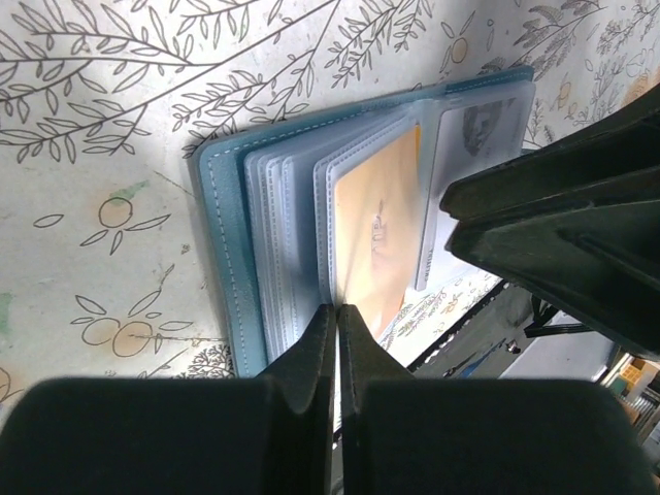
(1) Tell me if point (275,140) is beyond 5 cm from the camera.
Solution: Yes.
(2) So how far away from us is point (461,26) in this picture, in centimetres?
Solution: 16.0 cm.
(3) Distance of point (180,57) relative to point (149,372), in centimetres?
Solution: 9.6 cm.
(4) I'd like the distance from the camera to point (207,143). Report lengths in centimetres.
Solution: 12.0 cm.
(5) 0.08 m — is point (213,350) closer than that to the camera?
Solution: No.
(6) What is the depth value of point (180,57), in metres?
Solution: 0.107 m.
